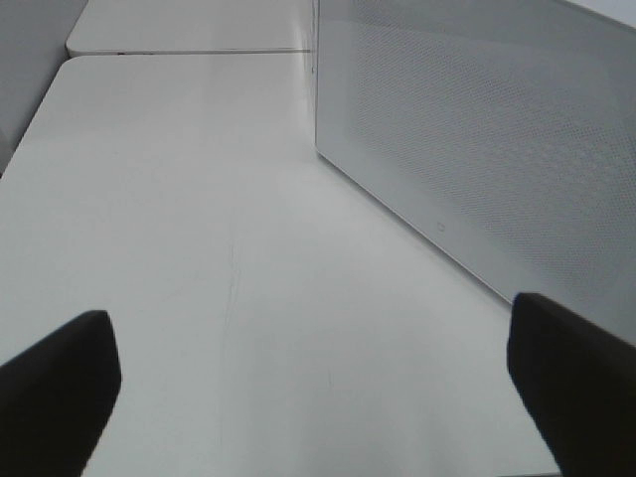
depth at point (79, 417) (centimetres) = 10.3
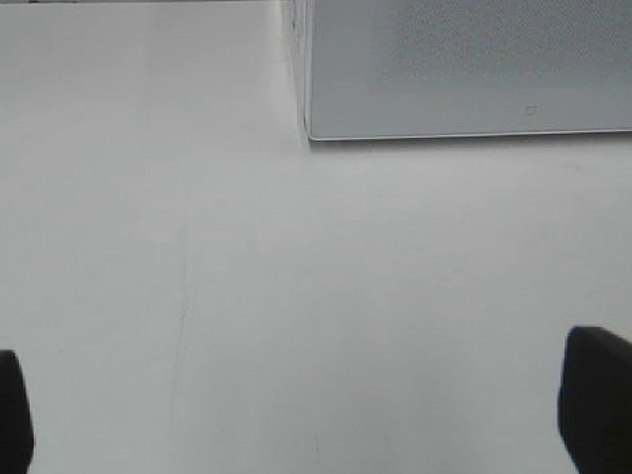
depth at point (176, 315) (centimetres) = 44.0
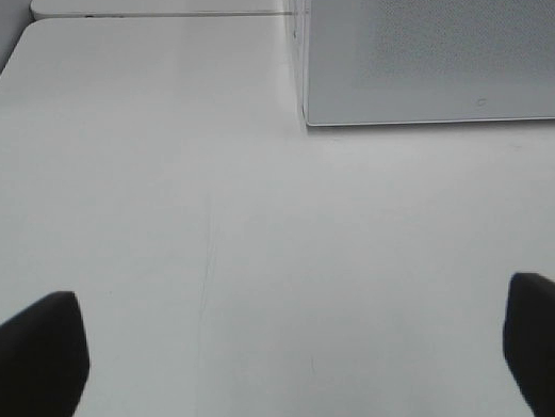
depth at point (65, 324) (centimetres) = 11.4
